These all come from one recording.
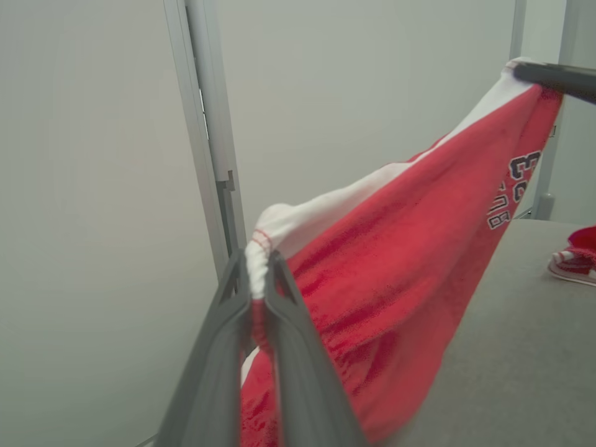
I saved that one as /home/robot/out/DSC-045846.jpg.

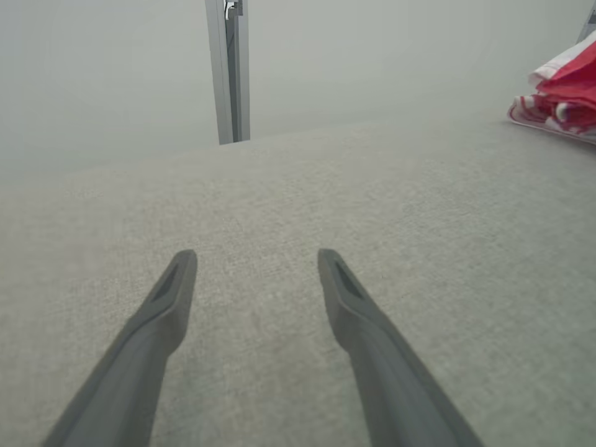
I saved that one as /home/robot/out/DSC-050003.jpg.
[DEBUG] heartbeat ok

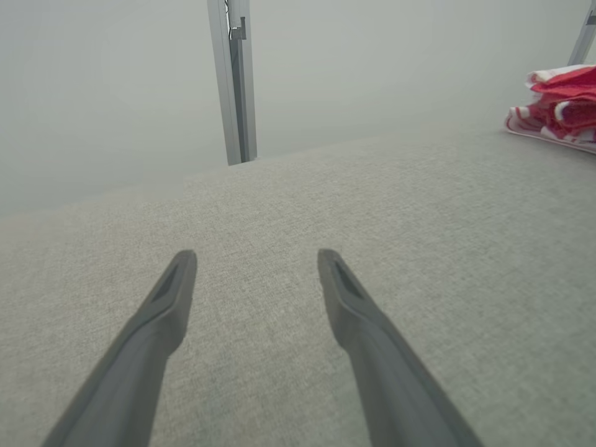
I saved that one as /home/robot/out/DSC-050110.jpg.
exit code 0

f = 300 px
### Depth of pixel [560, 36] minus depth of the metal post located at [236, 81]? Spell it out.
Twelve inches.

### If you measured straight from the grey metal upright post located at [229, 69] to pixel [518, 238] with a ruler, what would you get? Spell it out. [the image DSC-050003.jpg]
Twenty-one inches.

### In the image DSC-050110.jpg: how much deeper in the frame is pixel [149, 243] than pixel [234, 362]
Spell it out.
Three inches.

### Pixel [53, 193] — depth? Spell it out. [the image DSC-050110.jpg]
Twenty inches.

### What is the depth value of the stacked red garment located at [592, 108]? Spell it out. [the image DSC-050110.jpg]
Twelve inches.

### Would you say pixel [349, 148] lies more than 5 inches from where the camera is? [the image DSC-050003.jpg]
Yes.

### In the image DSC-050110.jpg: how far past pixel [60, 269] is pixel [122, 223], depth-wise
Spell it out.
Two inches.

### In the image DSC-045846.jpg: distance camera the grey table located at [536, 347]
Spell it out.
Ten inches.

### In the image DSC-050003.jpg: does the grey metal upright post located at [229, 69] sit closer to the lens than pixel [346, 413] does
No.

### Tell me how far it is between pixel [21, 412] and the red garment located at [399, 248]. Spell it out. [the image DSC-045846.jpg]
Twenty inches.

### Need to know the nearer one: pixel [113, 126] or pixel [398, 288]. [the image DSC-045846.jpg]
Pixel [398, 288].

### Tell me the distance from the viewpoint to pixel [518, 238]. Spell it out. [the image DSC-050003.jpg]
Seven inches.

